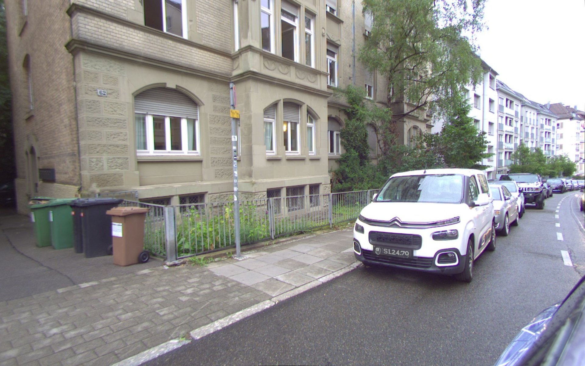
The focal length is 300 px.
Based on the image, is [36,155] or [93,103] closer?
[93,103]

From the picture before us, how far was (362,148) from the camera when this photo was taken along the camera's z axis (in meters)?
16.1

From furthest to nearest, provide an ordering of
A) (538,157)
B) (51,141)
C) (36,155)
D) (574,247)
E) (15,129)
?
(538,157) → (15,129) → (36,155) → (51,141) → (574,247)

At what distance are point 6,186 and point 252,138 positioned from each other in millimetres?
17856

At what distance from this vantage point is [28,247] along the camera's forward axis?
22.3 feet

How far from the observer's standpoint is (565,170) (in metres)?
57.9

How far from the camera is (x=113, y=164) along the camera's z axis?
7512 millimetres

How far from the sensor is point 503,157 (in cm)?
4875

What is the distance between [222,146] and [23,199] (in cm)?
1085

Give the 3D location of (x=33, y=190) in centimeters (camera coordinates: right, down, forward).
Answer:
(-1006, 42, 1196)

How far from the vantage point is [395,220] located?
4.63 m

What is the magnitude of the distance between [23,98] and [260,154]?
426 inches

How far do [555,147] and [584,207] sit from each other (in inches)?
3012

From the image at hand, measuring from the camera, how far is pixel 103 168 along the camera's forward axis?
7.31 m

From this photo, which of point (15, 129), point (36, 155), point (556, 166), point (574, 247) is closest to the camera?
point (574, 247)

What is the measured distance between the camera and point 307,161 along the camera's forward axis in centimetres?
1170

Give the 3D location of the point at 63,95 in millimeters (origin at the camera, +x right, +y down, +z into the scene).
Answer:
(-6076, -2190, 8181)

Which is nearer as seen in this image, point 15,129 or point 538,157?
point 15,129

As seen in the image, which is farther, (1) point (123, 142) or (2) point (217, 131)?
(2) point (217, 131)

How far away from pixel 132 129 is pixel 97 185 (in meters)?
1.58

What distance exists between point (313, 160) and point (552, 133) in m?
86.1

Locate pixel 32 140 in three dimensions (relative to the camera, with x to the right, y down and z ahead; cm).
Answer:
(-962, -141, 1135)

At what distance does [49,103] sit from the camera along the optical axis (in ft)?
30.7
